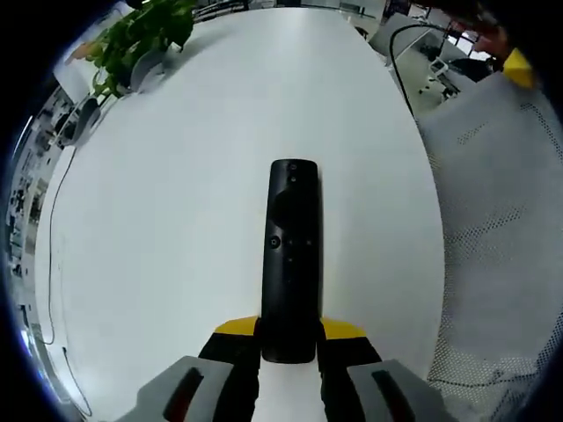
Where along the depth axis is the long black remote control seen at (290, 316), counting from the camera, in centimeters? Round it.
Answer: Approximately 10 centimeters
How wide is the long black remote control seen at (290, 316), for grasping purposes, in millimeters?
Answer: Approximately 36 millimeters
